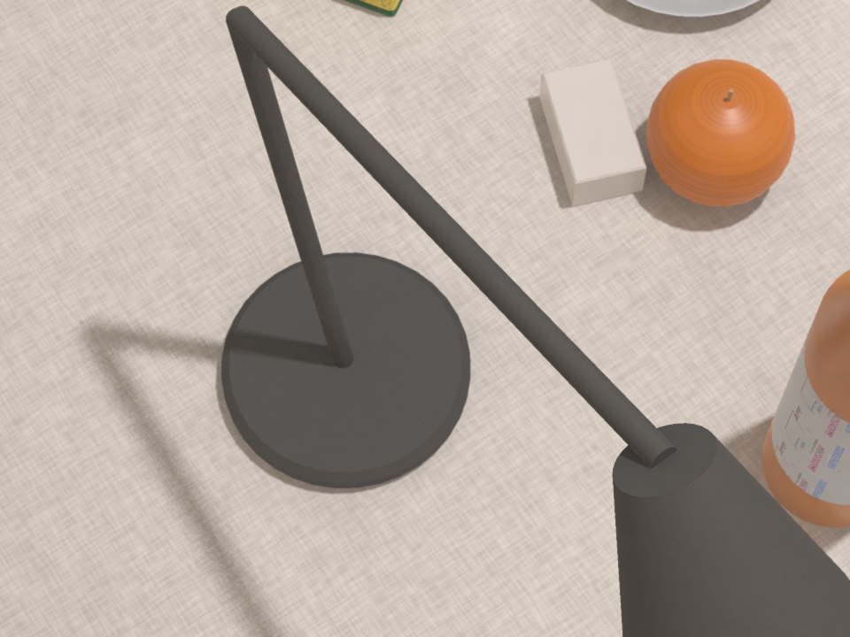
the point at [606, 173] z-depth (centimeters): 119.6
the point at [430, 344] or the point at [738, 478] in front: point at [738, 478]
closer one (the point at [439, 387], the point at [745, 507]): point at [745, 507]
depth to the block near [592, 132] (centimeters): 120.6
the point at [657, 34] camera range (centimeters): 126.7
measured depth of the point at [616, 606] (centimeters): 112.7
